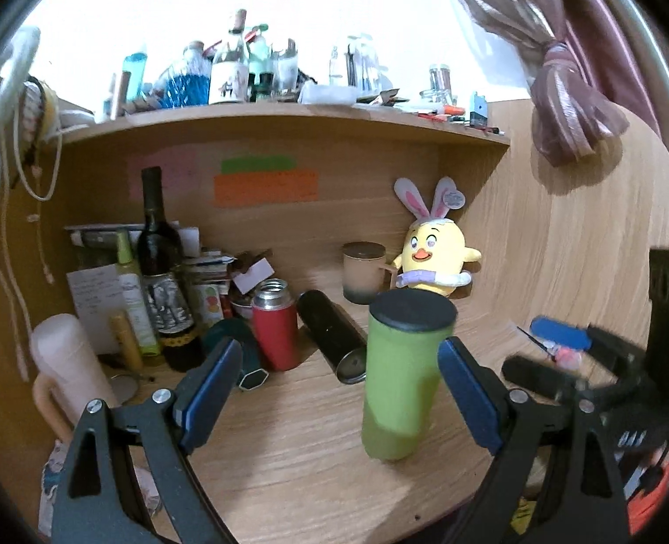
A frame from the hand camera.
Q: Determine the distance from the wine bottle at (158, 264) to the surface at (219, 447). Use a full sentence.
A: Taking depth into account, the wine bottle at (158, 264) and the surface at (219, 447) are 232 mm apart.
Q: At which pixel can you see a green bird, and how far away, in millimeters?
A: This image doesn't seem to have a green bird in it.
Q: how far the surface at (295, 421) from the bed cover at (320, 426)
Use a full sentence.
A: No bed cover in view, so I can't say.
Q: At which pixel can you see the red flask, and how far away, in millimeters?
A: (275, 329), 340 mm
